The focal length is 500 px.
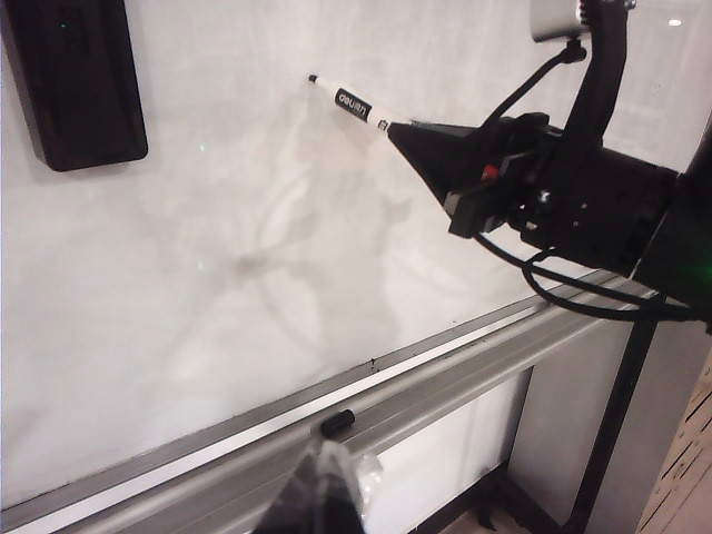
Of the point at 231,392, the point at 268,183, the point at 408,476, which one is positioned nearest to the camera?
the point at 268,183

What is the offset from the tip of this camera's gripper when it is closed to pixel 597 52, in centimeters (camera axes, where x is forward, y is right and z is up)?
(13.4, 11.4, 13.5)

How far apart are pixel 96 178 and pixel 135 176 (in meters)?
0.021

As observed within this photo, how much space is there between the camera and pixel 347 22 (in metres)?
0.351

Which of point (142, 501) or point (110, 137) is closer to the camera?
point (110, 137)

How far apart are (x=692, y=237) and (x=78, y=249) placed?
1.037 ft

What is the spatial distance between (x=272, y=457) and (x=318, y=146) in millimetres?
267

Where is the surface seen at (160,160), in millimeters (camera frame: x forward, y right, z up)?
(303, -122, 64)

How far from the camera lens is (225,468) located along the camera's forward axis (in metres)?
0.420

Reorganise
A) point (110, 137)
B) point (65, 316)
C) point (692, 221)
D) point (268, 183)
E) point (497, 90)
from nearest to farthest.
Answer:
point (692, 221), point (110, 137), point (65, 316), point (268, 183), point (497, 90)

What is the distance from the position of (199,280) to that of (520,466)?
4.789 feet

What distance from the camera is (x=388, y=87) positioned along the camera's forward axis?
15.62 inches

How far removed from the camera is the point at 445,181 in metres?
0.288

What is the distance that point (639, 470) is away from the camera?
1266 mm

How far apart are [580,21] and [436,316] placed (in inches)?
15.27

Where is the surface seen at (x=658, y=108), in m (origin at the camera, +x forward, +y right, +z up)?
(0.757, 0.436, 0.238)

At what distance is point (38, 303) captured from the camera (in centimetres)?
28.8

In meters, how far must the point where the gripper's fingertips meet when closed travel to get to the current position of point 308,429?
0.395

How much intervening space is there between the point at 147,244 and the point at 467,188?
200mm

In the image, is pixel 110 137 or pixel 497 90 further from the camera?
pixel 497 90

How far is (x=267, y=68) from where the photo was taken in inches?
12.78

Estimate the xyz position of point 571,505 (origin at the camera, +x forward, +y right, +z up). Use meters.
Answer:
(1.391, 0.564, -0.651)

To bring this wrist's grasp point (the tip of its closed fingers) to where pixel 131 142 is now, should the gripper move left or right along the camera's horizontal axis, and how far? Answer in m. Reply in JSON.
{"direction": "left", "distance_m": 0.114}

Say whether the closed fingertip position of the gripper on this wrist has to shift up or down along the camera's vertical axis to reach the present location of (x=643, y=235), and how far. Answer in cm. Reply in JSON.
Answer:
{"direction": "up", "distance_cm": 5.3}

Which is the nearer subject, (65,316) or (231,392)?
(65,316)

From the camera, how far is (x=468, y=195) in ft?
0.738

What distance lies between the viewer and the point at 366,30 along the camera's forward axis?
36.4cm
